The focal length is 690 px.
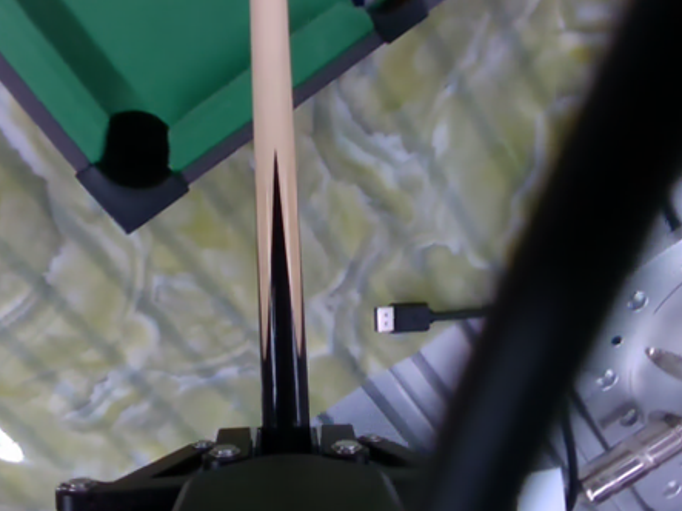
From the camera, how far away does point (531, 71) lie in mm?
433

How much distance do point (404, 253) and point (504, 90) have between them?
0.12 meters

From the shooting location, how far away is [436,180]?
447 mm

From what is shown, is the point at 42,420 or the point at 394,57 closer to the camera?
the point at 394,57

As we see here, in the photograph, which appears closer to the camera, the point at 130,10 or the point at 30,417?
the point at 130,10

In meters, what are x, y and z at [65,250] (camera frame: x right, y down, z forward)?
(-0.167, -0.003, 0.411)

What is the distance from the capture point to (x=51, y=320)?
1.397 ft

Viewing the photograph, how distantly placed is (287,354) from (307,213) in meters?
0.28

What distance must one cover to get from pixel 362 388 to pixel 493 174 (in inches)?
6.84

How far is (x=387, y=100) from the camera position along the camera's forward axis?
420 millimetres

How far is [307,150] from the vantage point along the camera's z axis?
0.42 metres

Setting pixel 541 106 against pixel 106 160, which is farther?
pixel 541 106

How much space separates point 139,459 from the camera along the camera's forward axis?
47.9 cm

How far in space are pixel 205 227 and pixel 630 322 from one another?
0.31m

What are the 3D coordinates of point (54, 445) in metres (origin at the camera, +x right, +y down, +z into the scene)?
(-0.194, 0.129, 0.460)

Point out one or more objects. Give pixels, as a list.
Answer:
- long thin wooden cue stick (271,174)

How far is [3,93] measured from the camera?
0.37 meters

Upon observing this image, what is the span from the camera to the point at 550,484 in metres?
0.44
